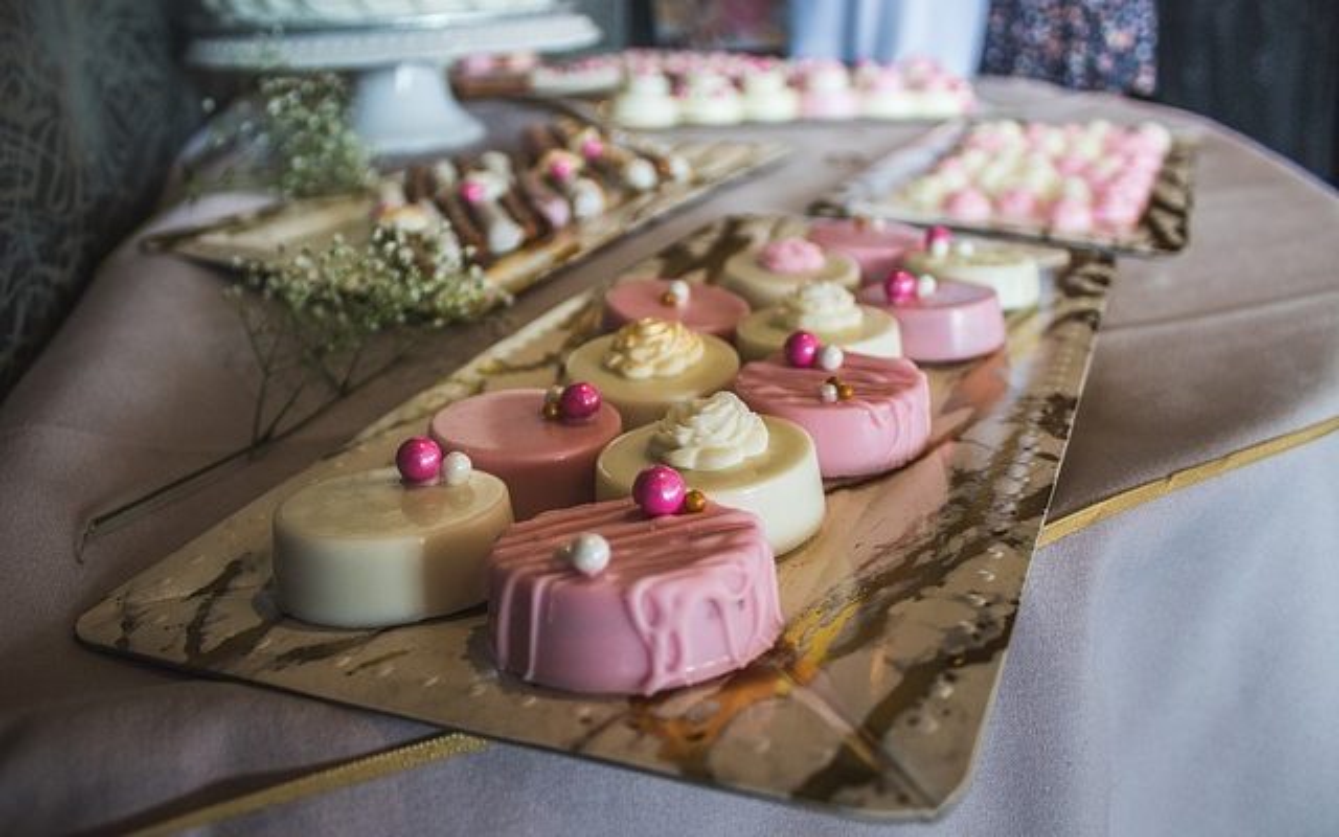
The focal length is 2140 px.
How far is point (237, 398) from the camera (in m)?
0.61
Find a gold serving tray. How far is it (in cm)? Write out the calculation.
Location: (840, 593)
Endpoints: (95, 643), (1032, 543)
Apparent size = sqrt((1032 - 95)^2 + (643 - 543)^2) = 942 px
True size ≈ 20.1 cm
Depth = focal length * true size / apparent size = 2140 * 20.1 / 942 = 45.7 cm
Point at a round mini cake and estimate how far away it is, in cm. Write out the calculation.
Location: (632, 597)
Endpoints: (488, 609), (775, 586)
Apparent size = sqrt((775 - 488)^2 + (609 - 586)^2) = 288 px
True size ≈ 5.8 cm
Depth = focal length * true size / apparent size = 2140 * 5.8 / 288 = 43.1 cm
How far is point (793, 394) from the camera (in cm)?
54.6
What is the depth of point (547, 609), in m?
0.43
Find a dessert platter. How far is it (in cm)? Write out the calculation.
Location: (681, 526)
Endpoints: (78, 635), (1065, 442)
Apparent size = sqrt((1065 - 78)^2 + (635 - 442)^2) = 1006 px
True size ≈ 22.3 cm
Depth = focal length * true size / apparent size = 2140 * 22.3 / 1006 = 47.4 cm
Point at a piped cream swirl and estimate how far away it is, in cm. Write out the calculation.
Location: (710, 434)
Endpoints: (651, 440), (766, 425)
Apparent size = sqrt((766 - 651)^2 + (440 - 425)^2) = 116 px
True size ≈ 2.7 cm
Depth = focal length * true size / apparent size = 2140 * 2.7 / 116 = 49.8 cm
